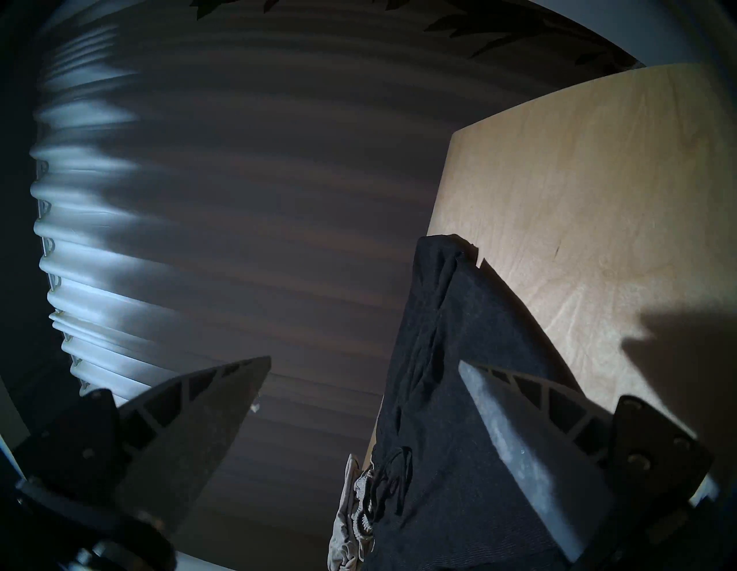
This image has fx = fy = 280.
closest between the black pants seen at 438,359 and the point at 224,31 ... black pants seen at 438,359
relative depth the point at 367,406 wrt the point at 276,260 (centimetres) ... 25
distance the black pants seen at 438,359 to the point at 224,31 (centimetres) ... 128
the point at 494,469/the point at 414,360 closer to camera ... point at 494,469
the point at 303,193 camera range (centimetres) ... 104
